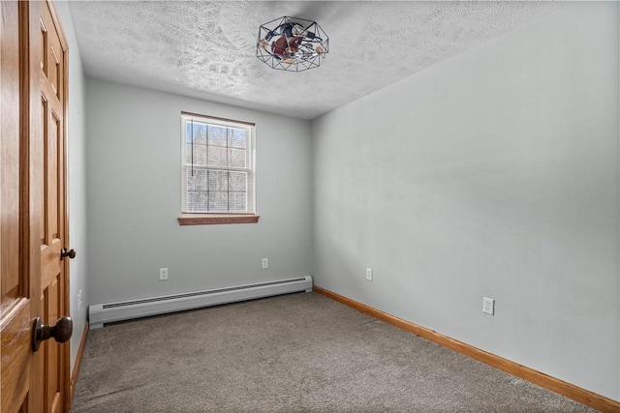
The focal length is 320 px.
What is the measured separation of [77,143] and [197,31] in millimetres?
1198

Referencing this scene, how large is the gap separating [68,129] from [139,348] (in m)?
1.70

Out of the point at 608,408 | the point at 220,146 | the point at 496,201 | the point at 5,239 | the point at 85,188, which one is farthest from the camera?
the point at 220,146

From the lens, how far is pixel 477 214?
239cm

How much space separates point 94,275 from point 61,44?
2142 mm

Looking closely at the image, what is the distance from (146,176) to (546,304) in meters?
3.52

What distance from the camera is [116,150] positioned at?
3.10m

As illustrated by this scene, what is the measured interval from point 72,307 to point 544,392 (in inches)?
117

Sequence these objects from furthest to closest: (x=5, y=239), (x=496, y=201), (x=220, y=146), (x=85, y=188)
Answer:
1. (x=220, y=146)
2. (x=85, y=188)
3. (x=496, y=201)
4. (x=5, y=239)

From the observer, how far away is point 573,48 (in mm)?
1892

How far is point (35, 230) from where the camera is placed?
66cm

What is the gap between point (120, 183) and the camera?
10.2 ft

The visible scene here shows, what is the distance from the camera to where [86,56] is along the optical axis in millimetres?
2564

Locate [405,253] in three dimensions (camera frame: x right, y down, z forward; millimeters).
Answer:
(885, 440, 2957)

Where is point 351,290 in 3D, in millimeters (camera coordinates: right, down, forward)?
(466, 953, 3604)

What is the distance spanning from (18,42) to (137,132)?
2.90 m

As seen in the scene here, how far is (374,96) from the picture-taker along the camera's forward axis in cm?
329

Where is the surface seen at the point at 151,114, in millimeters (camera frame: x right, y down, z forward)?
(-1625, -944, 3270)

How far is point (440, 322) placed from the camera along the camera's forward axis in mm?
2637

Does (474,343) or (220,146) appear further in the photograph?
(220,146)

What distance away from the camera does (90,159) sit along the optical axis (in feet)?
9.78

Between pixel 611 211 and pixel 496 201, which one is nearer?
pixel 611 211

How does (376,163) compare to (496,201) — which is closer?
(496,201)
